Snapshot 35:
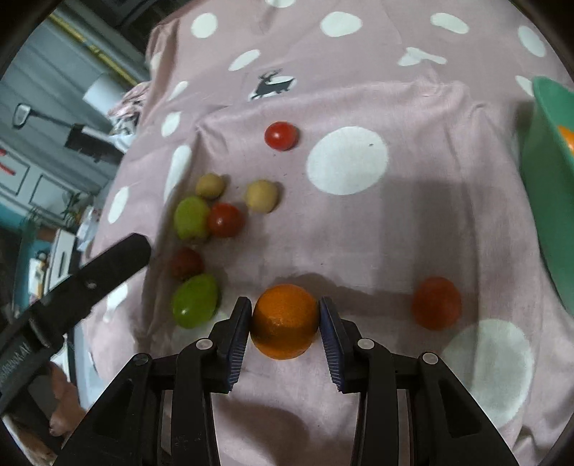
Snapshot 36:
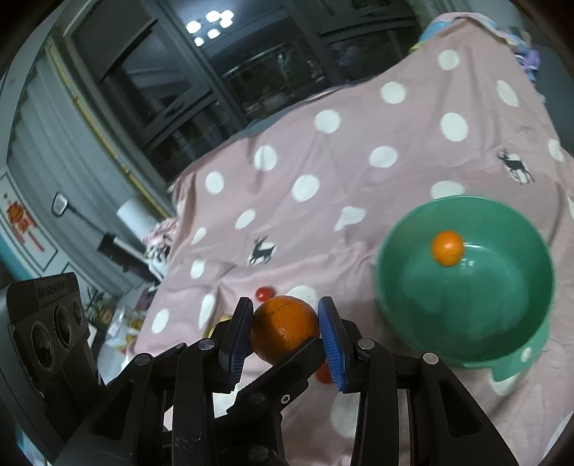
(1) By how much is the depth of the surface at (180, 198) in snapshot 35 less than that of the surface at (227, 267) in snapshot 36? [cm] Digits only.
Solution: 26.9
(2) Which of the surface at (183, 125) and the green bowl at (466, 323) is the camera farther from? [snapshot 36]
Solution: surface at (183, 125)
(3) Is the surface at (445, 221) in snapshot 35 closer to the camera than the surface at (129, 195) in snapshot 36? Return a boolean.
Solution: true
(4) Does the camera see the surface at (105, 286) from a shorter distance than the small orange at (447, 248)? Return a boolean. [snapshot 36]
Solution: false
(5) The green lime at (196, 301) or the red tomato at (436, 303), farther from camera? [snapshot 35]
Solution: green lime
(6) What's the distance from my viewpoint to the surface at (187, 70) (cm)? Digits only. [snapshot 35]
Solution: 36.8
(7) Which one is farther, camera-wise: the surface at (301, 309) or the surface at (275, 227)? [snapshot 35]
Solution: surface at (275, 227)
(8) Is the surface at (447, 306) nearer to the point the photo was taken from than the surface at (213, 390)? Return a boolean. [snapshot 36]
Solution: false
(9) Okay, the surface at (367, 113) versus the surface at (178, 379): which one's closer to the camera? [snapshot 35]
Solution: surface at (178, 379)
